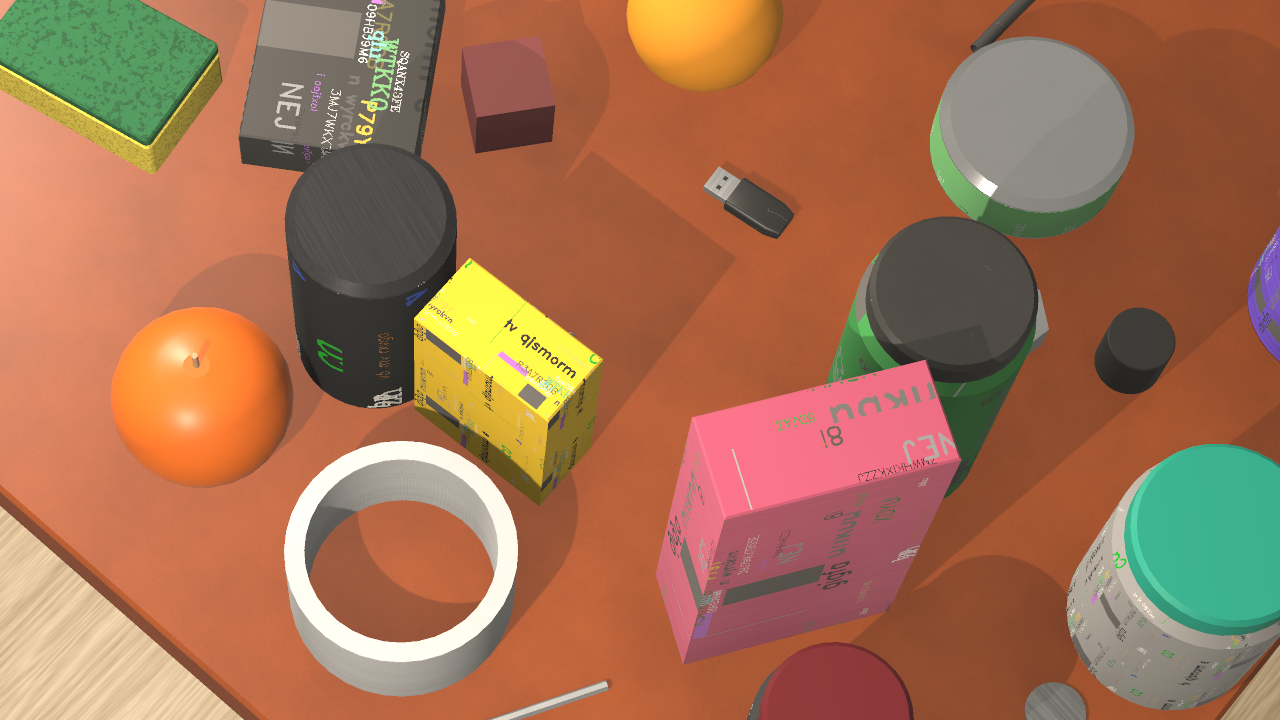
measured distance the box seen at (802, 509) to the can seen at (366, 267) ... 20 cm
the spot at pixel (1125, 326) depth from viewpoint ... 122 cm
the box seen at (802, 509) depth from viewpoint ... 103 cm
Euclidean distance the cylinder seen at (1134, 350) to the spot at pixel (906, 572) ... 15 cm
